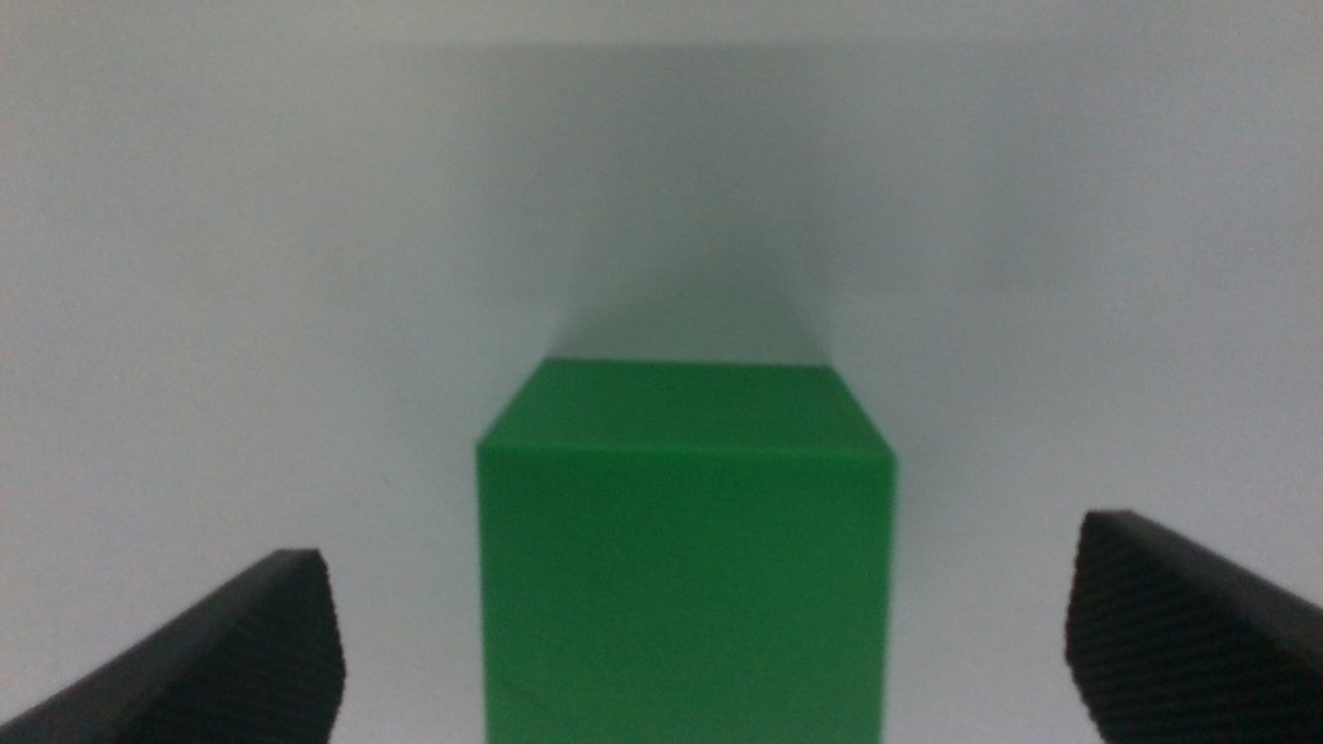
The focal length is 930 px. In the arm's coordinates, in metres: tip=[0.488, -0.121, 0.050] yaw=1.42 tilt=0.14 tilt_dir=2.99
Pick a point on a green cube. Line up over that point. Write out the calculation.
Green cube: at (691, 542)
Where the gripper would land: (690, 590)
Error right in the picture ≈ 0.000 m
Error up in the picture ≈ 0.007 m
Picture right, in the arm's axes = (cos(yaw), sin(yaw)) = (cos(1.42), sin(1.42)) = (0.150, 0.989)
Picture up, in the arm's axes = (-sin(yaw), cos(yaw)) = (-0.989, 0.150)
Move = error right · picture right + error up · picture up = 0.000 · (0.150, 0.989) + 0.007 · (-0.989, 0.150) = (-0.007, 0.001) m
New position = tip + move = (0.488, -0.121) + (-0.007, 0.001) = (0.481, -0.120) m
Distance to move = √((-0.007)² + 0.001²) = 0.007 m
Lined up before the move (within 0.02 m)? 0.007 < 0.02, so yes
